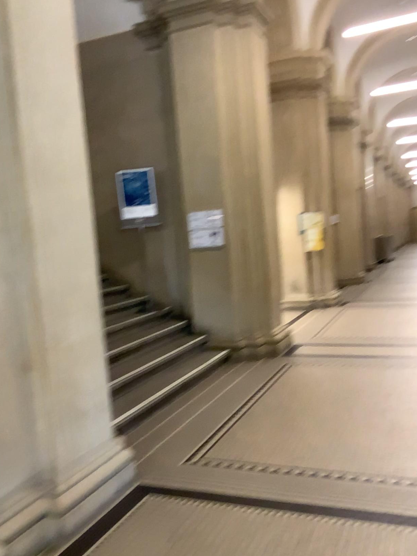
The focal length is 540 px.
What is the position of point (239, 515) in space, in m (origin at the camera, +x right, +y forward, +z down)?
(0.17, 2.89, 1.28)

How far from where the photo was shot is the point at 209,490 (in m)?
3.21

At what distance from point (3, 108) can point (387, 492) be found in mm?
2873

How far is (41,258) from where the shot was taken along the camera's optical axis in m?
2.81

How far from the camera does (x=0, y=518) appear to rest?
2518mm

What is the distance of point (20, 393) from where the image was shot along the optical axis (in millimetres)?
2752

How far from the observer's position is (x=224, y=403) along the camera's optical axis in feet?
15.6

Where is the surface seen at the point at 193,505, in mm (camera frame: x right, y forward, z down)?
(-83, 3047, 1287)

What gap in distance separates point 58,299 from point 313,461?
75.5 inches

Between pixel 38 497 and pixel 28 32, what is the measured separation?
2411 mm

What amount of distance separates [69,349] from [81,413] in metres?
0.38

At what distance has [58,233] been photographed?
117 inches

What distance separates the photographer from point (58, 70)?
300cm

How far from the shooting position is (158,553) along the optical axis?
2.58 meters

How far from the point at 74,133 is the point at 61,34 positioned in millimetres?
543

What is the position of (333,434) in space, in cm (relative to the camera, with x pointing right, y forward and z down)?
(91, 392, 113)

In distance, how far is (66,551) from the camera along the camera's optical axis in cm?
267

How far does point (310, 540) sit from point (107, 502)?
117cm
